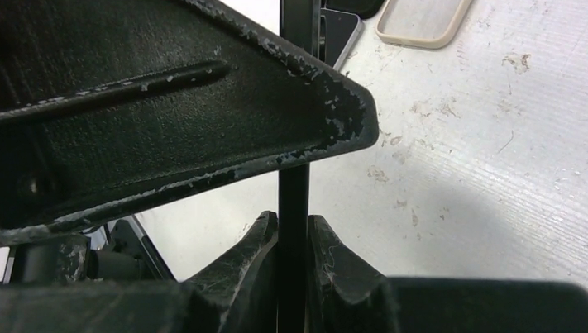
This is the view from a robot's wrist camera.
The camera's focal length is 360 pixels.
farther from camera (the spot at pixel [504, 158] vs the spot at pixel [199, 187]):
spot at pixel [504, 158]
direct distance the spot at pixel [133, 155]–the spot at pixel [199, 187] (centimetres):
1.5
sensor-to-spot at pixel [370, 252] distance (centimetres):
28.8
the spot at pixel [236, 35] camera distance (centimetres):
7.5
